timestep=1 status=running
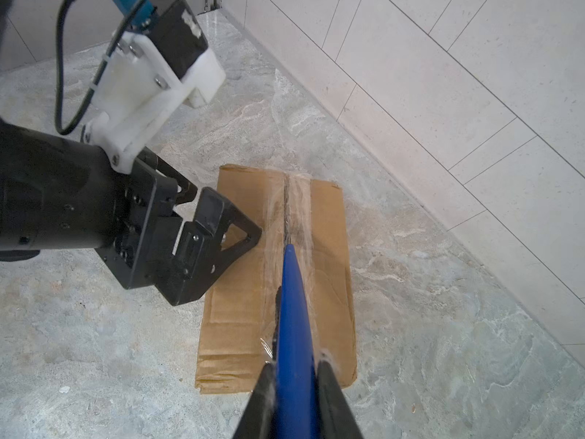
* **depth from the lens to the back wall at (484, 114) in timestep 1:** 397 millimetres.
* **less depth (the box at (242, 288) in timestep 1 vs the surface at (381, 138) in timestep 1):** The box at (242, 288) in timestep 1.
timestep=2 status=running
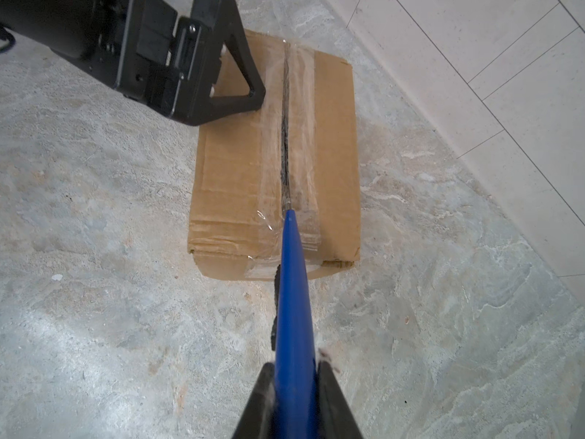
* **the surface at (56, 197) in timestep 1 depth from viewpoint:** 115 millimetres.
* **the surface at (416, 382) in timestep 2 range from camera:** 340 millimetres.
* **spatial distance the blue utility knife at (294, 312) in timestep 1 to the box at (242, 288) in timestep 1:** 97 millimetres.
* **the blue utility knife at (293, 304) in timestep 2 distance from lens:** 93 millimetres.
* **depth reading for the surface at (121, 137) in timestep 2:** 318 millimetres.
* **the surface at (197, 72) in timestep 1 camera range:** 152 millimetres.
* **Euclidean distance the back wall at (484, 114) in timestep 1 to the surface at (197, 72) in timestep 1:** 436 millimetres.
